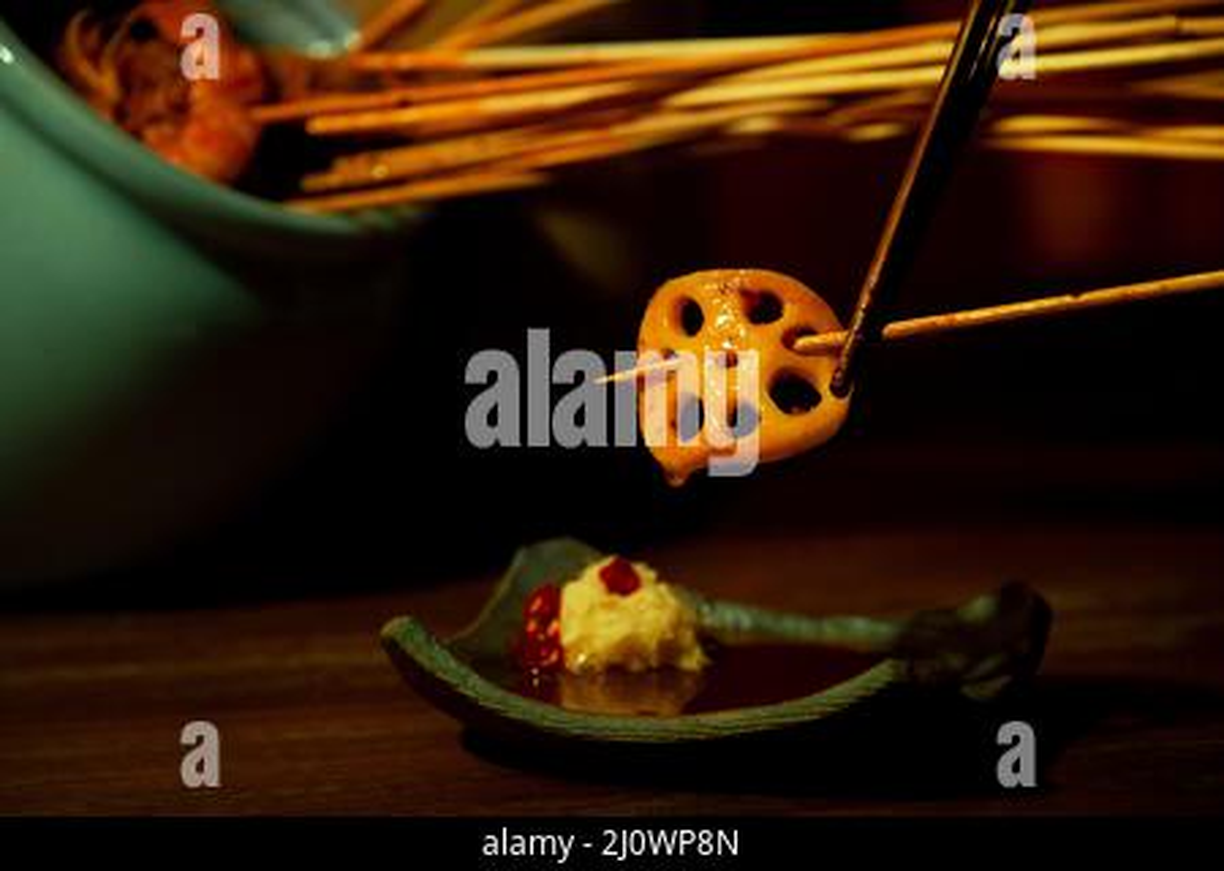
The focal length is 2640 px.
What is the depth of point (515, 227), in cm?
78.3
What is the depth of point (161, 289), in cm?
70.2
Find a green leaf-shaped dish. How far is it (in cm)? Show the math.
Position in the image: (901, 660)
Edges: (395, 665), (1043, 649)
Span in pixels = sqrt((1043 - 395)^2 + (665 - 649)^2) = 648 px
Actual span: about 14.5 cm
Depth = focal length * actual span / span in pixels = 2640 * 14.5 / 648 = 59.1 cm
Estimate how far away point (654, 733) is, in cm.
51.6
